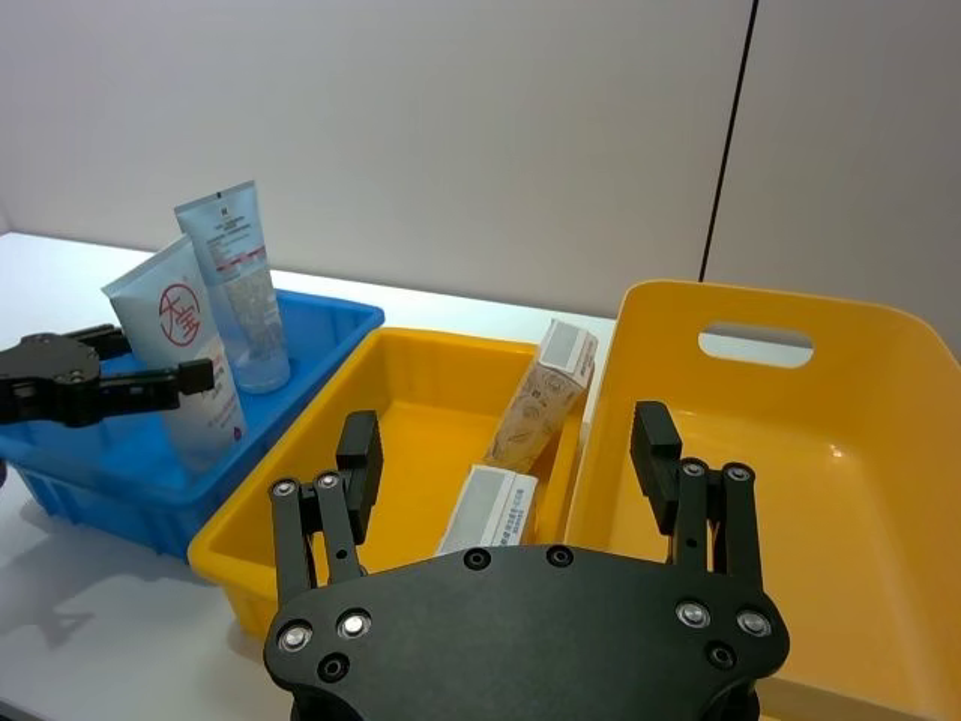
[request] What's the biggest dimension of the red round logo at [177, 301]? Reply in plain English.
[reply] Roughly 3.6 centimetres at its longest.
[request] For a 1 centimetre opening, is the red round logo at [177, 301] narrow enough?
[reply] No.
